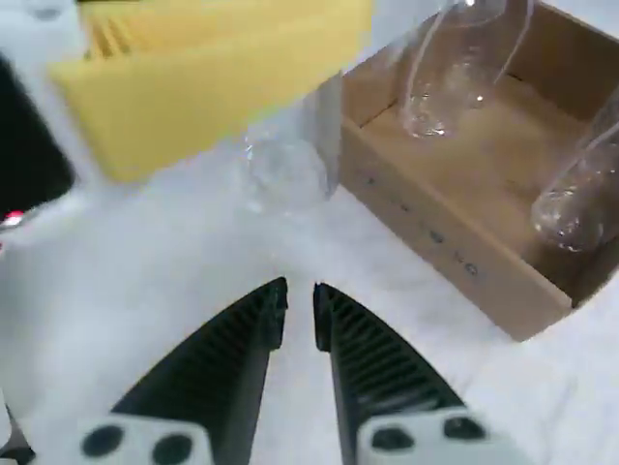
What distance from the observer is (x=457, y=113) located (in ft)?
0.924

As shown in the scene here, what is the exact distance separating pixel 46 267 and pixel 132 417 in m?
0.207

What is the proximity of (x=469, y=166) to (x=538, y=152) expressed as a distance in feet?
0.141

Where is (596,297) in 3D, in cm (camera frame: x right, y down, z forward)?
(15.1, 3.5, 23.7)

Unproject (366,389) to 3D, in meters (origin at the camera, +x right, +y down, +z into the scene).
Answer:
(0.010, 0.032, 0.089)

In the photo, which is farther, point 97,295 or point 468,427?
point 97,295

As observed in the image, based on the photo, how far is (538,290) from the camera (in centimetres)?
18.0

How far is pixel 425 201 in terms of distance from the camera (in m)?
0.202

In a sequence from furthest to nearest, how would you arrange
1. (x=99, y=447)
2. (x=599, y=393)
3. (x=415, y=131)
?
(x=415, y=131), (x=599, y=393), (x=99, y=447)

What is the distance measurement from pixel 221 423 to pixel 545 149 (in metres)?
0.260

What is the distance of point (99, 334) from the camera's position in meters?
0.227

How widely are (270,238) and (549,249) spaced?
0.508 ft

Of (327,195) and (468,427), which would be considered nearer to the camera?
(468,427)

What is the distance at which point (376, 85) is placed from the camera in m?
0.261

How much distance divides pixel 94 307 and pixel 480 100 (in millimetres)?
264

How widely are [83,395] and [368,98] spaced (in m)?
0.222

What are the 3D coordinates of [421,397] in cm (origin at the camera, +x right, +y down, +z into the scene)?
(2.0, 3.3, 8.7)

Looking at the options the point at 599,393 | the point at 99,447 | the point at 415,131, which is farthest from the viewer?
the point at 415,131

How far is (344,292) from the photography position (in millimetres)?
237

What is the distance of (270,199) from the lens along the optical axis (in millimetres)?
268

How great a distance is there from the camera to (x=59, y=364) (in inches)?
8.64

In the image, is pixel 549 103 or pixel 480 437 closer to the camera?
pixel 480 437

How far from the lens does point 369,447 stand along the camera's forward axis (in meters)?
0.073
